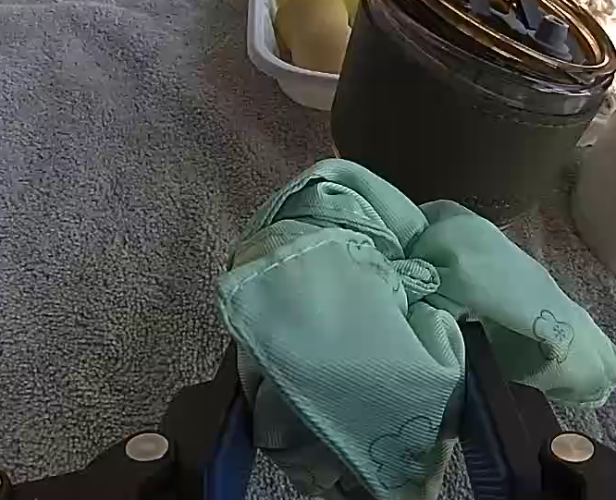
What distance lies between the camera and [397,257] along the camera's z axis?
0.365 ft

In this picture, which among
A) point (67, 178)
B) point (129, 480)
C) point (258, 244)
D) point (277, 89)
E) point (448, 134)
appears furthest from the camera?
point (277, 89)

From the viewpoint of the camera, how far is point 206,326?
7.44 inches

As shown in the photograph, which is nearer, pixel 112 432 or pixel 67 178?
pixel 112 432

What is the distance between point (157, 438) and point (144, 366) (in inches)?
3.92

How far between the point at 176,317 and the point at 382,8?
4.71 inches

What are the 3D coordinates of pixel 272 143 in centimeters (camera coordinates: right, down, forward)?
(-1.6, -4.8, 25.5)

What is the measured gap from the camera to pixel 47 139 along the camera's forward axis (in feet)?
0.755

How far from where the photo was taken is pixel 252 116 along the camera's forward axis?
264mm

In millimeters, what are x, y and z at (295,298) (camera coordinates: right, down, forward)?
(-2, 8, 93)

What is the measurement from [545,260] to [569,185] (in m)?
0.064

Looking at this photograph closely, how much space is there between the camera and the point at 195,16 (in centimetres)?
31.7

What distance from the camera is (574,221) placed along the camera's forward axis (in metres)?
0.263

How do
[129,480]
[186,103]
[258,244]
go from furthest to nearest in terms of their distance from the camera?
[186,103] > [258,244] > [129,480]

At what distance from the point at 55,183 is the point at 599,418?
0.769ft

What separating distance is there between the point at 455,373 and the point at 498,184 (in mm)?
98

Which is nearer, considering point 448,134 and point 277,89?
point 448,134

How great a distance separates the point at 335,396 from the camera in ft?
0.295

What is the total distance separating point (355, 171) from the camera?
0.116m

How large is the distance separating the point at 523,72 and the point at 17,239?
0.182m

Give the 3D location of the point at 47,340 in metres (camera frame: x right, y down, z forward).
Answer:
(-0.087, 0.031, 0.175)

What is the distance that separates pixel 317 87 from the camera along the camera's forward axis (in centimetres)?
24.8

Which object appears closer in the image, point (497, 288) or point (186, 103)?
point (497, 288)
